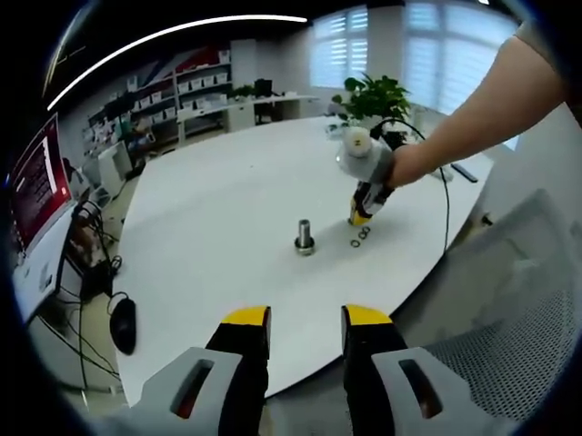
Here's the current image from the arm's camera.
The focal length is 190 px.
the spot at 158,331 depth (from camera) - 22 centimetres.
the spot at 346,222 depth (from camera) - 42 centimetres.
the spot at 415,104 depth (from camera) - 191 centimetres.
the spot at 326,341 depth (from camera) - 23 centimetres.
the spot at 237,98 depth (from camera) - 289 centimetres.
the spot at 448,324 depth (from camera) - 22 centimetres.
